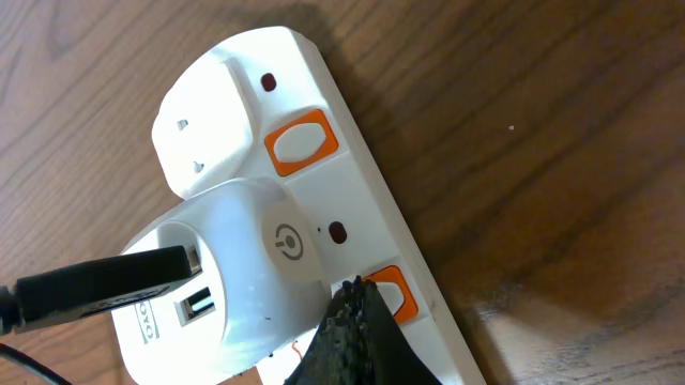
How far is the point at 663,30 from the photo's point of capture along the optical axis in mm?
86

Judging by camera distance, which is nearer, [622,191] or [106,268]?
[106,268]

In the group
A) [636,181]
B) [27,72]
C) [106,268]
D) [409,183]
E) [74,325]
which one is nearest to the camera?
[106,268]

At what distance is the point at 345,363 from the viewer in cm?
6.2

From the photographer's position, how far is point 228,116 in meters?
0.117

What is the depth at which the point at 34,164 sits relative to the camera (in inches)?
9.68

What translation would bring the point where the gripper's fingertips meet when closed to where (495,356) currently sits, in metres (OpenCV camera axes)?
(0.048, 0.016, 0.011)

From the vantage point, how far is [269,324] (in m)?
0.078

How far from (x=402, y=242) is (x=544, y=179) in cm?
4.4

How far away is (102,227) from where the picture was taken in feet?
0.678

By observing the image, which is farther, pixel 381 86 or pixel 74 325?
pixel 74 325

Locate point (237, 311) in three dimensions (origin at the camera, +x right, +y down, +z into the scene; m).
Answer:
(-0.023, 0.027, 0.077)

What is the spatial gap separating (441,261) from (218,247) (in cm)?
7.0

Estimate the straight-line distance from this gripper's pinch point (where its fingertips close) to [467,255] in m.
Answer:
0.045

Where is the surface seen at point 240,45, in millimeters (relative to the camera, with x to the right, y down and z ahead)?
(-34, -50, 119)

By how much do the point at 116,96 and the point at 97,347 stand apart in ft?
0.499

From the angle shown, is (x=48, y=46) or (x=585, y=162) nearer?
(x=585, y=162)

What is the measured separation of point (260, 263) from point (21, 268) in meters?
0.290

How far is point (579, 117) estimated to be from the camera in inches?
3.71

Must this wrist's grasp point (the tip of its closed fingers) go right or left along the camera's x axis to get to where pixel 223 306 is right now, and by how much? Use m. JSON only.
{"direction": "left", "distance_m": 0.026}

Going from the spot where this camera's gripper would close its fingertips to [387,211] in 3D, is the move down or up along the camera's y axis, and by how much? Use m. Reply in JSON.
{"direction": "up", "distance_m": 0.028}

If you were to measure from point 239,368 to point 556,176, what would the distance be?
98 millimetres

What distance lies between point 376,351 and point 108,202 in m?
0.203

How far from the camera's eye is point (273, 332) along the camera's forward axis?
7.9 centimetres

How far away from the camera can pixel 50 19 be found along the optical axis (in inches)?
9.06

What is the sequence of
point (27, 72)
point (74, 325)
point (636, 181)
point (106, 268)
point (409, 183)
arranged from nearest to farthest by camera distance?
point (106, 268), point (636, 181), point (409, 183), point (74, 325), point (27, 72)

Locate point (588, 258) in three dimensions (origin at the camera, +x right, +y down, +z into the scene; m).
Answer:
(0.068, 0.018, 0.094)
